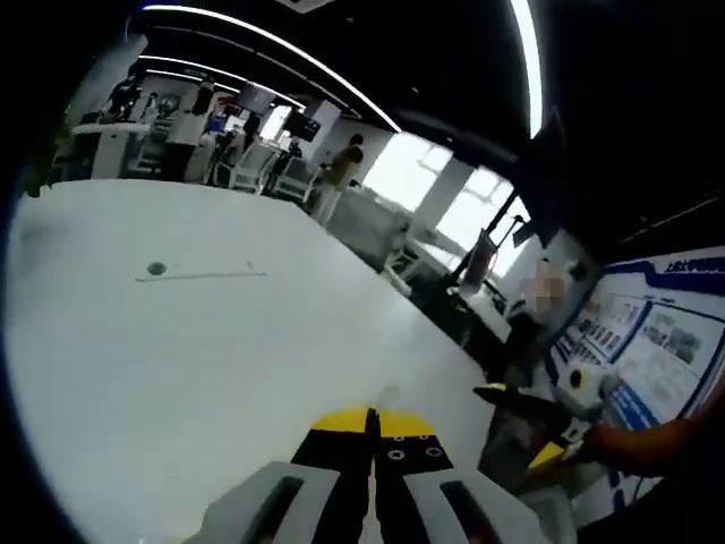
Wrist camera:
the spot at (360, 248)/the spot at (245, 218) farther from lens ... spot at (360, 248)
the spot at (360, 248) to the spot at (182, 213) dist (centimetres) ... 107.4
larger camera distance the spot at (404, 180) or the spot at (337, 315) ... spot at (404, 180)
